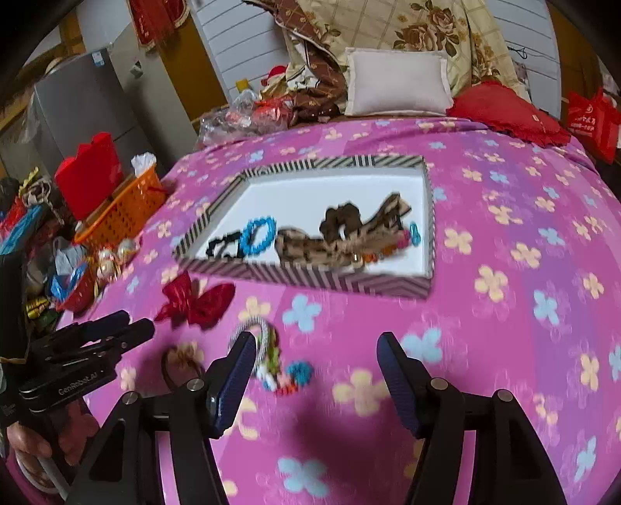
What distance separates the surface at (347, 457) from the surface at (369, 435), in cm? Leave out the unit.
2.4
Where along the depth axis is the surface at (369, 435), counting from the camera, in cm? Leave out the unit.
14.3
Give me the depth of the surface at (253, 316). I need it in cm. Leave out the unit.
24.1
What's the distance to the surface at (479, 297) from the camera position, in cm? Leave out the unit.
18.4
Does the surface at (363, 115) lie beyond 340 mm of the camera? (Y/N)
Y.
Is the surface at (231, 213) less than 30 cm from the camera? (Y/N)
N.
